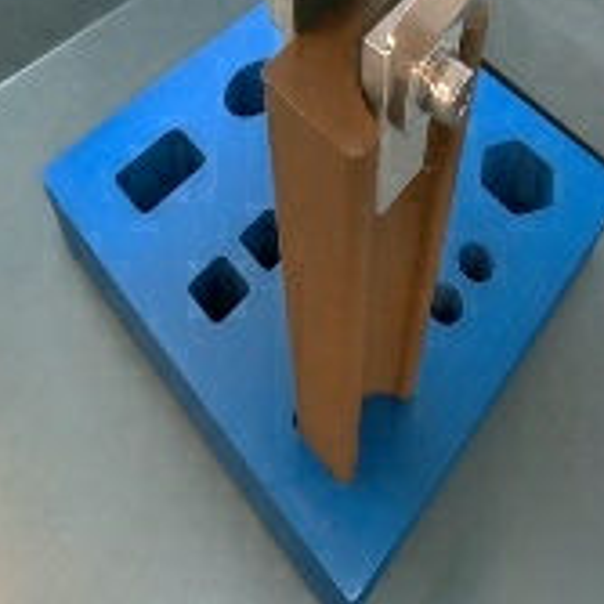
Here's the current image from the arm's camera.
(1) The spot at pixel (247, 598) is less than 5.2 inches from camera, true? (yes/no)
Solution: No.
(2) Taking the spot at pixel (479, 417) as the reference, how far behind it is the spot at pixel (555, 113) in depth, in inches?
Solution: 5.3 inches.
(3) Is the spot at pixel (471, 23) further away from the camera than the spot at pixel (88, 486)? (yes/no)
Solution: No.
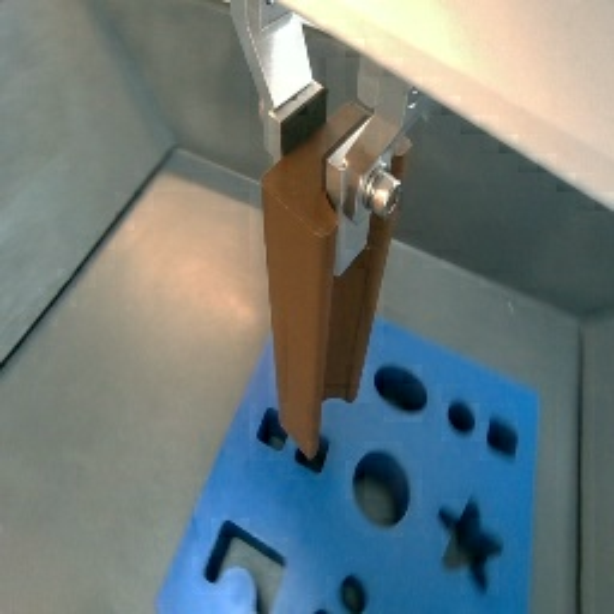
(4) The spot at pixel (543, 579) is less than 8 inches from camera, true? (yes/no)
Solution: No.
(5) Taking the spot at pixel (509, 540) as the reference, how far behind it is the spot at pixel (152, 267) in depth, in inches?
Solution: 6.7 inches.
(6) Is the spot at pixel (193, 380) further away from the camera than the spot at pixel (85, 46)? (yes/no)
Solution: No.
